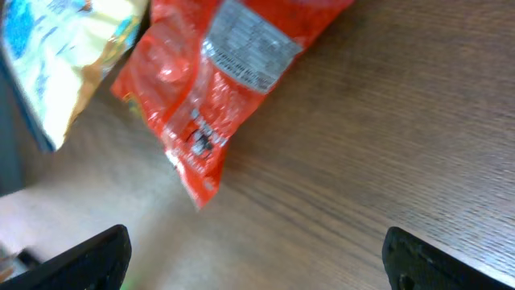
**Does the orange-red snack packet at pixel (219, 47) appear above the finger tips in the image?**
Yes.

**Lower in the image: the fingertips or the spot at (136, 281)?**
The spot at (136, 281) is lower in the image.

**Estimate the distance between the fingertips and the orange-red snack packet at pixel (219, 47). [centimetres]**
That's about 9.2 cm.

